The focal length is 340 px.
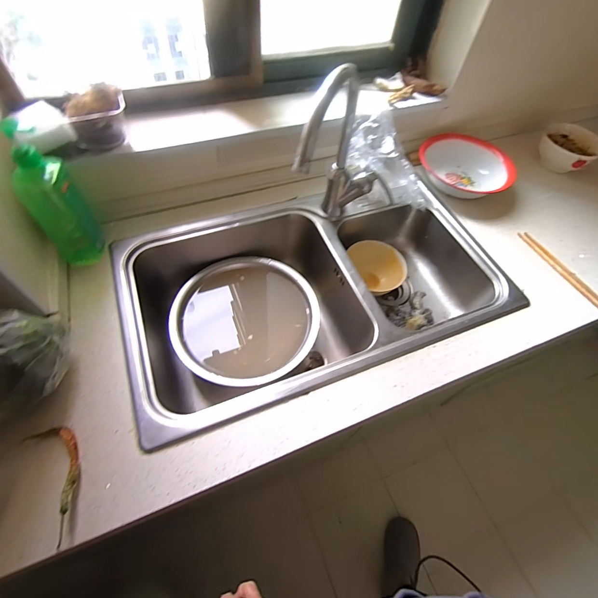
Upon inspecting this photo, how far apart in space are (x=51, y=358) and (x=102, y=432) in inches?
5.19

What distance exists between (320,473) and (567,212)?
3.426ft

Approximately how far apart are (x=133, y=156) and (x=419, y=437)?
1.267m

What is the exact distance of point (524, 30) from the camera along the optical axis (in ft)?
4.080

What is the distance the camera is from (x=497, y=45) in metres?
1.262

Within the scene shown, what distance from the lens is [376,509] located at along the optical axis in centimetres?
114.1

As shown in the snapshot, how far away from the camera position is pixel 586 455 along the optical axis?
1233 millimetres

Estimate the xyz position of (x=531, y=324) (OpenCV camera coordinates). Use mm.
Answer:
(451, 50, 662)

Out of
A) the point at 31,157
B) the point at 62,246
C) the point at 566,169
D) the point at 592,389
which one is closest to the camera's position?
the point at 31,157

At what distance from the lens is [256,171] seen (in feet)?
2.603

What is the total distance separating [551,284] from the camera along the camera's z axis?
71.7 centimetres

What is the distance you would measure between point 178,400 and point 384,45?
36.70 inches

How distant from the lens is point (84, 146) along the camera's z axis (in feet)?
2.001

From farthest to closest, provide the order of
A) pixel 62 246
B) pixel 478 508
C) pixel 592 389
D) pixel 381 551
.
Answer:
pixel 592 389
pixel 478 508
pixel 381 551
pixel 62 246

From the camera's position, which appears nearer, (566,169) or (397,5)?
(397,5)

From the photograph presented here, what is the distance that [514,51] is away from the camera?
1.277 m

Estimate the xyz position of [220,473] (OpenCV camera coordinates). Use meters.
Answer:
(-0.113, 0.251, 0.489)

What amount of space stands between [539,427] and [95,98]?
5.385 ft

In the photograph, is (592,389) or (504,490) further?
(592,389)

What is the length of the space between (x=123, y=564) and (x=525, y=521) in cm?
124.4

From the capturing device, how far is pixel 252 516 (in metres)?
1.012

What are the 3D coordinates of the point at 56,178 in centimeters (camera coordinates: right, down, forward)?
(-39.8, -19.7, 55.8)
